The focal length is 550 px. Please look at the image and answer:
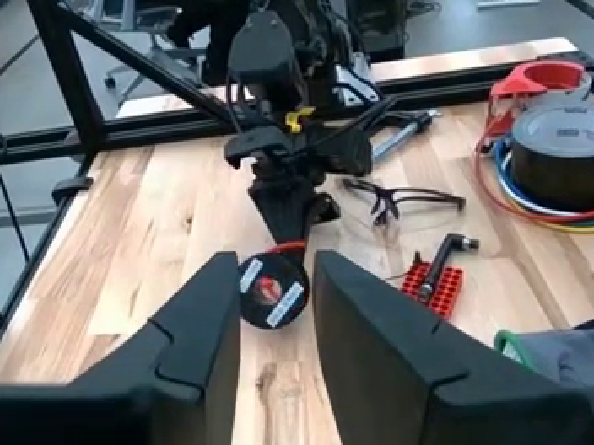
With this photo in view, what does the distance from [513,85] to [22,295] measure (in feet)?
2.118

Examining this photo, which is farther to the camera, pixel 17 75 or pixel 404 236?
pixel 17 75

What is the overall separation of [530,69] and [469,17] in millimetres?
2704

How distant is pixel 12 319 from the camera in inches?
22.21

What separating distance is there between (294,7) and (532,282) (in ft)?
1.192

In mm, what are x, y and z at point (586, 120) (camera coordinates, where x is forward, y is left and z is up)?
(602, -295, 107)

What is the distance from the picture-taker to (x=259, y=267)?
503mm

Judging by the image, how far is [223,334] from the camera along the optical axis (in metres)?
0.074

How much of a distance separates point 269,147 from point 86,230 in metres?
0.319

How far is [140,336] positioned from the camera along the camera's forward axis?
6.8 cm

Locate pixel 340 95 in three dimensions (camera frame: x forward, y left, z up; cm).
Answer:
(81.8, -6.1, 19.0)

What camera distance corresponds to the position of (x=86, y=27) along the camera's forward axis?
72.6 centimetres

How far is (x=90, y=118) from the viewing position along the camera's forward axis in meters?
0.812

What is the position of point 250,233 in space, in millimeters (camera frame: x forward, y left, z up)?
(637, 56, -12)

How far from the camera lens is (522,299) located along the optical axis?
1.710 feet

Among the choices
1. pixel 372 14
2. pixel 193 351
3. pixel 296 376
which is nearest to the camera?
pixel 193 351

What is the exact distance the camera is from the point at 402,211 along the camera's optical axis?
0.636 metres

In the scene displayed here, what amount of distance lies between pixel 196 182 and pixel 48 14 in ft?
1.028

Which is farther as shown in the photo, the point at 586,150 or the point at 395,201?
the point at 395,201

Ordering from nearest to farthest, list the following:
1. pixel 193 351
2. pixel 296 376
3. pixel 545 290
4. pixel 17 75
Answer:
pixel 193 351 < pixel 296 376 < pixel 545 290 < pixel 17 75

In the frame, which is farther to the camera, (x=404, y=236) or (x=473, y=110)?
(x=473, y=110)

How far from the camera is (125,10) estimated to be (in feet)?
7.894
